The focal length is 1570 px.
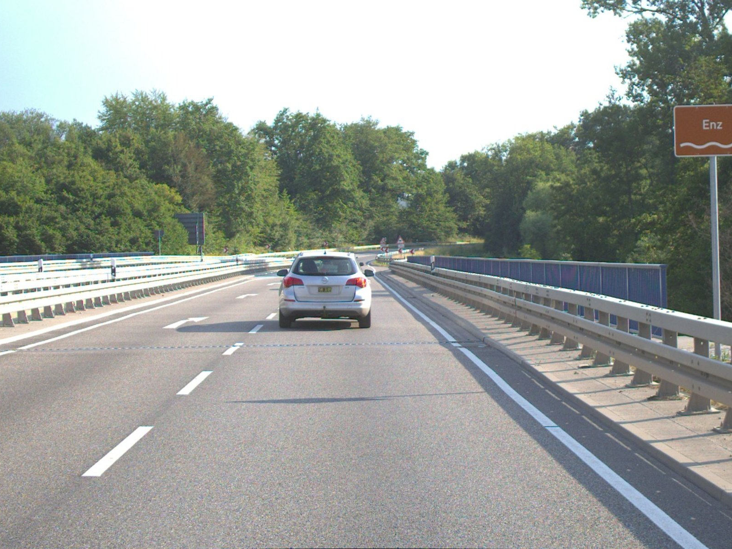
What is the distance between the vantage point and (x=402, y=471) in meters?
10.7

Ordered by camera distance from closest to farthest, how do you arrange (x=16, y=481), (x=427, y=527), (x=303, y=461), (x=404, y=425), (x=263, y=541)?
(x=263, y=541), (x=427, y=527), (x=16, y=481), (x=303, y=461), (x=404, y=425)

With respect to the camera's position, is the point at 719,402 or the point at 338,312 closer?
the point at 719,402

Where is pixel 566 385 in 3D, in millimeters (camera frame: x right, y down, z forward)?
(2189, 1200, 17090)

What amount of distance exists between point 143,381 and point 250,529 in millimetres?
9342

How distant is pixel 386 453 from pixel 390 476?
47.4 inches

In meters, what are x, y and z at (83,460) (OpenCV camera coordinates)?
(-1.99, 1.30, 11.06)

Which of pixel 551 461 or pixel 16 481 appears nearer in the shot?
pixel 16 481

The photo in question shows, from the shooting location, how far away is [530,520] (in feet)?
28.8

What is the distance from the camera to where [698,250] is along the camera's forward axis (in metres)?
65.9

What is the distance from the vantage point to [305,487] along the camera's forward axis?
32.8ft

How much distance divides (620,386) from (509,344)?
25.0ft

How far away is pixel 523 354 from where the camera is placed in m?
22.0

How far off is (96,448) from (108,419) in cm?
222

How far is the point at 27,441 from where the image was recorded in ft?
40.0

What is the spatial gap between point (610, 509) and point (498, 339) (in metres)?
16.5

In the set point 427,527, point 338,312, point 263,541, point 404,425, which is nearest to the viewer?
point 263,541

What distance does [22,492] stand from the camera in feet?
31.6

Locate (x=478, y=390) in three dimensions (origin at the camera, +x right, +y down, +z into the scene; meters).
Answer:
(1.21, 1.24, 16.87)

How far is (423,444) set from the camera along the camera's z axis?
483 inches

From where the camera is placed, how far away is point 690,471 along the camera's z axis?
10563mm

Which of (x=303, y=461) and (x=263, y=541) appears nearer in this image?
(x=263, y=541)

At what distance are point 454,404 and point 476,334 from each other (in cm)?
1184
